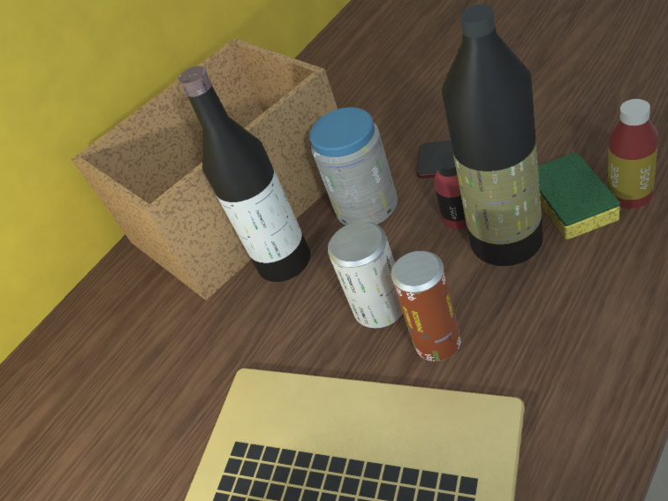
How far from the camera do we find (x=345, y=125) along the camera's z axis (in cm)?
84.9

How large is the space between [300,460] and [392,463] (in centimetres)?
9.7

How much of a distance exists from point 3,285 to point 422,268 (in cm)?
58.2

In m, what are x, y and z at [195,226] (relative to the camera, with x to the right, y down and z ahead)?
(-0.173, -0.030, 0.854)

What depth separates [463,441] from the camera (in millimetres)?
675

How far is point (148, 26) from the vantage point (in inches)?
39.04

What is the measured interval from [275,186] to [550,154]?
0.38 meters

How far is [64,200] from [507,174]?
1.996 ft

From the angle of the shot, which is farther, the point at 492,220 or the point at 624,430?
the point at 492,220

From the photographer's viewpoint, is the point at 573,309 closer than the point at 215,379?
Yes

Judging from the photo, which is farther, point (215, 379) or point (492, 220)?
point (215, 379)

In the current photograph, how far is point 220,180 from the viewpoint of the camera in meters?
0.77

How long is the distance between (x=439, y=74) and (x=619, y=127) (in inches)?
16.03

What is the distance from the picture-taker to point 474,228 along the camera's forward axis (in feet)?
2.62

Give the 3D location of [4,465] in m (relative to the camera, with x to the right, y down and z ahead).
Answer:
(-0.396, 0.258, 0.824)

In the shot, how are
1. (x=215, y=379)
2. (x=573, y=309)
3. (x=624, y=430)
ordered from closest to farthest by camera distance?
(x=624, y=430) < (x=573, y=309) < (x=215, y=379)

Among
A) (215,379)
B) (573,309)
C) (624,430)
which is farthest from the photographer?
(215,379)

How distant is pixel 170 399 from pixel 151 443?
0.06 metres

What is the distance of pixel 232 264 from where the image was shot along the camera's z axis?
3.032ft

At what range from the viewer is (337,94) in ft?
3.79

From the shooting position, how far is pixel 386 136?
1043mm

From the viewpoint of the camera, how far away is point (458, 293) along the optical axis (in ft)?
2.66

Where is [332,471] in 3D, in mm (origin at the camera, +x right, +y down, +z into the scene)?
(-1, 223, 690)
